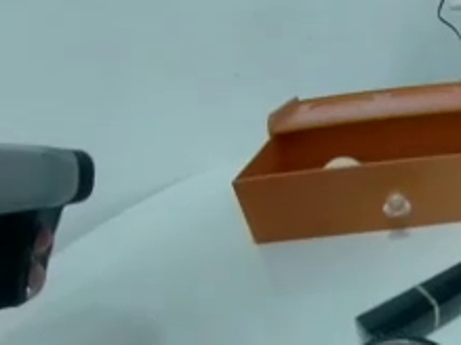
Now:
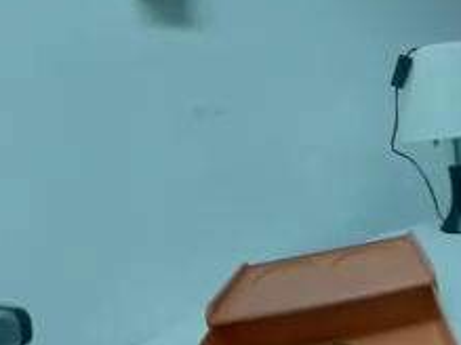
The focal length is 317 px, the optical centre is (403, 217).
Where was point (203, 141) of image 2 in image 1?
out of view
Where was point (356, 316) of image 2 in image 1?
[420, 135]
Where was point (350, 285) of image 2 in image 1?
[414, 104]
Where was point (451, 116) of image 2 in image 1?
out of view
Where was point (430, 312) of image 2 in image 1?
out of view
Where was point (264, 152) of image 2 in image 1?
[309, 5]
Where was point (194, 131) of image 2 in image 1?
out of view
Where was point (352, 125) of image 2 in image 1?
out of view
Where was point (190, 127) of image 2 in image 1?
out of view
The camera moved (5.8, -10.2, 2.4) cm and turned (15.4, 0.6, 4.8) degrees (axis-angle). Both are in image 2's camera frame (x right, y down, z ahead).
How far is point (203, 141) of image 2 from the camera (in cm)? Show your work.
Same point in image 1: out of view, so can't triangulate
Depth ≈ 46.5 cm
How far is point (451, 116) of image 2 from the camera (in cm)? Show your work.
Same point in image 1: out of view, so can't triangulate
Depth ≈ 52.3 cm
